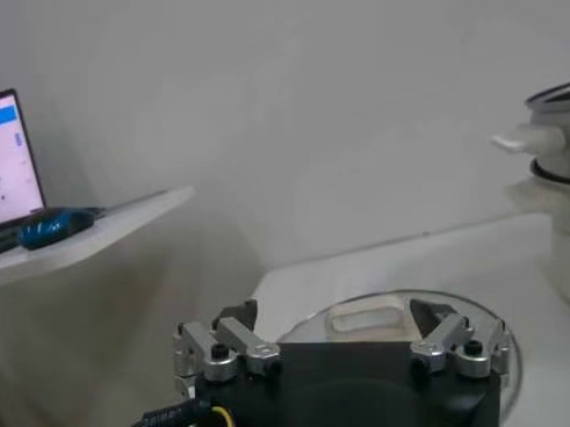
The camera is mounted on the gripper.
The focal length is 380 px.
### in the picture how much farther away the surface at <315, 98> is than the surface at <548, 259>
Report lengths in mm. Tell me briefly.
201 mm.

### How far from the camera would you say the surface at <417, 274> is in mm? Answer in a sentence.
The surface at <417, 274> sits about 559 mm away.

### How far away from the viewer does the surface at <397, 286> sit in mm? Tell me briefly.
Close to 546 mm.

### depth check: the surface at <448, 92> vs the surface at <178, 165>, which is farther
Answer in a sentence.
The more distant is the surface at <178, 165>.

### What's the camera depth reading for the surface at <11, 393> in mm? Tell me briefly.
Around 1044 mm.

